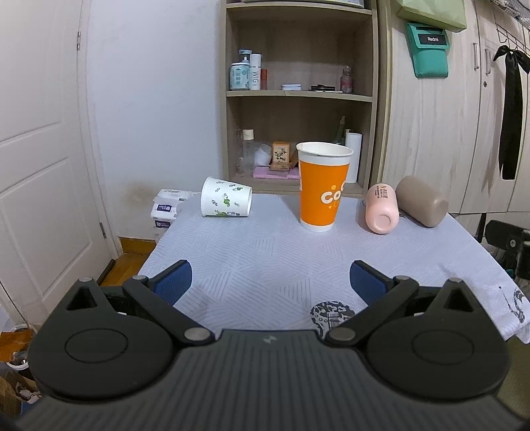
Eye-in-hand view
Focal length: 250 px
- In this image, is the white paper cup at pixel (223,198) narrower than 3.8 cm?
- no
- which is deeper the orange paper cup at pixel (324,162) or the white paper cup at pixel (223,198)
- The farther one is the white paper cup.
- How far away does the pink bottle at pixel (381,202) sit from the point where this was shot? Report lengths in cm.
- Its depth is about 39.3 cm.
